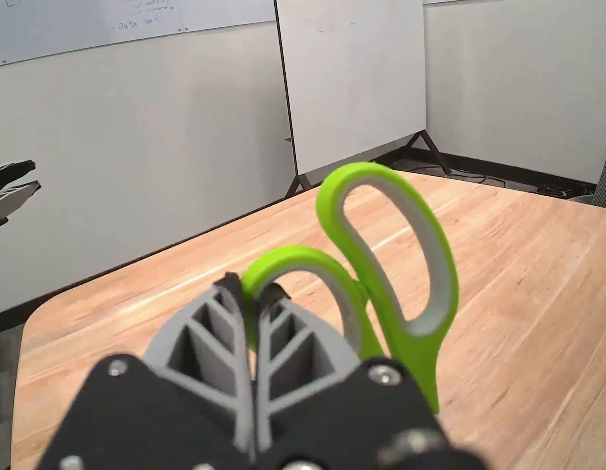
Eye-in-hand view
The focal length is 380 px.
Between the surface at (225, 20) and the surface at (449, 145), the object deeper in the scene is the surface at (449, 145).
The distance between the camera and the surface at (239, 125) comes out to 2.2 m.
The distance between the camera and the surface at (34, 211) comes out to 1.6 m.
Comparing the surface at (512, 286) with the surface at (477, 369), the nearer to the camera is the surface at (477, 369).
